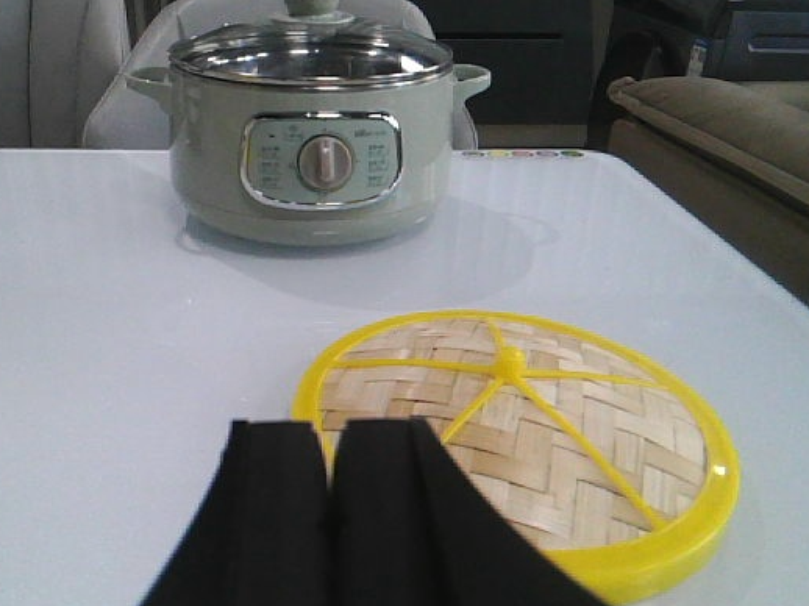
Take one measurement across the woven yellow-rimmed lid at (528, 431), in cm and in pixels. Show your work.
Physical size ≈ 21.8 cm
Edge pixels: (340, 339), (725, 527)
Size in pixels = sqrt((725 - 340)^2 + (527 - 339)^2) = 428 px
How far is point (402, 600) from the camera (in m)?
0.08
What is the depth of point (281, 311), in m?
0.54
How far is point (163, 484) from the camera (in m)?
0.38
